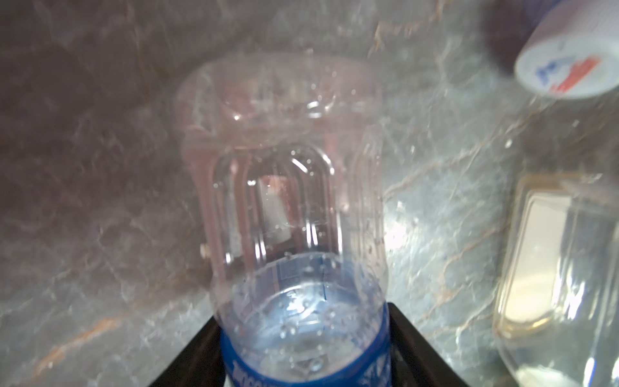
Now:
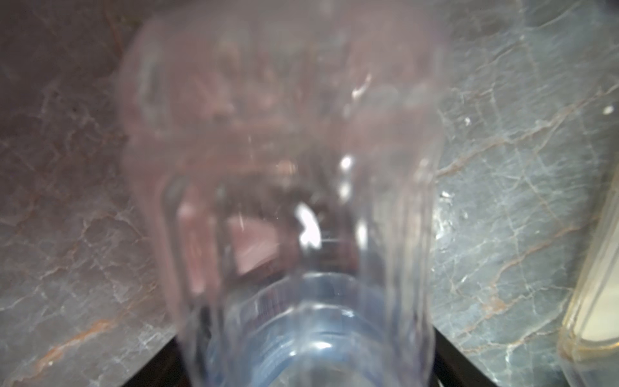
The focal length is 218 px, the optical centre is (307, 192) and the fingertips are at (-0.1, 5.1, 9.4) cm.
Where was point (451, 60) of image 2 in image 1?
[398, 106]
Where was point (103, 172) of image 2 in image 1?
[123, 185]
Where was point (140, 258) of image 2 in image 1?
[148, 260]
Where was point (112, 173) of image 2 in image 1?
[130, 186]
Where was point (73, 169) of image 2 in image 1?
[96, 182]
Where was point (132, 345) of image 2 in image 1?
[133, 342]
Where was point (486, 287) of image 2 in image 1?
[436, 279]
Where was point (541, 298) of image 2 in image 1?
[478, 287]
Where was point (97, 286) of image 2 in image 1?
[106, 286]
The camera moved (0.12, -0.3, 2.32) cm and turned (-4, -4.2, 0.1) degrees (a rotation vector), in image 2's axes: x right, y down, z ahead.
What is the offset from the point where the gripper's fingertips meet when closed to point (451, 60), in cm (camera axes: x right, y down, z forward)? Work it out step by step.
In image 1: (398, 106)
Lens distortion: small
With the camera's turn undone = (398, 106) rotated by (4, 4.2, -0.1) degrees = (420, 84)
Disparity in x = 420 − 451 = -31 px
Pixels from centre = 420 − 307 = 113 px
Depth = (focal length × move right − pixels from centre × move ahead) ÷ disparity = (218 × 0.12 − 113 × 2.32) ÷ (-31) = (26.16 − 262.16) ÷ (-31) = -236 ÷ (-31) = 7.6 cm
Right of the camera ≈ 5.1 cm
Down from the camera ≈ -4.3 cm
Offset = (right, down, depth) − fingertips = (5.1, -4.3, 7.6) − (-0.1, 5.1, 9.4) = (5.2, -9.4, -1.8) cm
If I closed now, would that point be between the fingertips? no
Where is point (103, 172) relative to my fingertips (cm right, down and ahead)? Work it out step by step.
In image 1: (123, 185)
Lens distortion: small
With the camera's turn undone = (123, 185) rotated by (4, 4.2, -0.1) degrees = (148, 171)
Disparity in x = 148 − 103 = 45 px
Pixels from centre = 148 − 307 = -159 px
Depth = (focal length × move right − pixels from centre × move ahead) ÷ disparity = (218 × 0.12 − (-159) × 2.32) ÷ 45 = (26.16 − (-368.88)) ÷ 45 = 395.04 ÷ 45 = 8.8 cm
Right of the camera = (x − centre x) × depth ÷ focal length = (103 − 307) × 8.8 ÷ 218 = -8.2 cm
Down from the camera = (y − centre y) × depth ÷ focal length = (172 − 192) × 8.8 ÷ 218 = -0.8 cm
Offset = (right, down, depth) − fingertips = (-8.2, -0.8, 8.8) − (-0.1, 5.1, 9.4) = (-8.1, -5.9, -0.6) cm
If I closed now, would that point be between the fingertips? no
